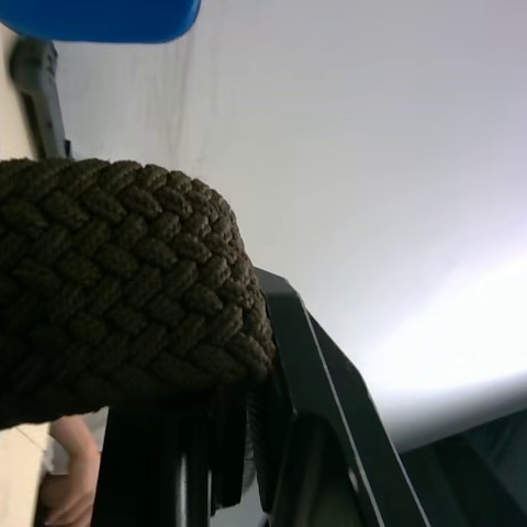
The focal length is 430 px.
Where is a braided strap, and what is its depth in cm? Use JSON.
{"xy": [26, 291], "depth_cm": 5.8}
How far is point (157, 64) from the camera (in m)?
0.635
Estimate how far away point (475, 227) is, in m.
0.887
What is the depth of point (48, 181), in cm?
6.2
